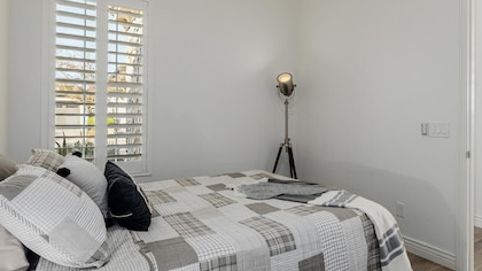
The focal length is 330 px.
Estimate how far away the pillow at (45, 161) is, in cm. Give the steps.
Endpoints: (30, 154), (62, 163)
True size ≈ 18.0 cm
Size in pixels = √((62 − 30)² + (163 − 154)²) = 33 px
Distance = focal length × true size ÷ size in pixels = 330 × 18.0 ÷ 33 = 180.0 cm
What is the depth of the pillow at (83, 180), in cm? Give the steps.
Endpoints: (58, 166), (107, 213)
True size ≈ 34.1 cm
Size in pixels = √((107 − 58)² + (213 − 166)²) = 68 px
Distance = focal length × true size ÷ size in pixels = 330 × 34.1 ÷ 68 = 165.5 cm
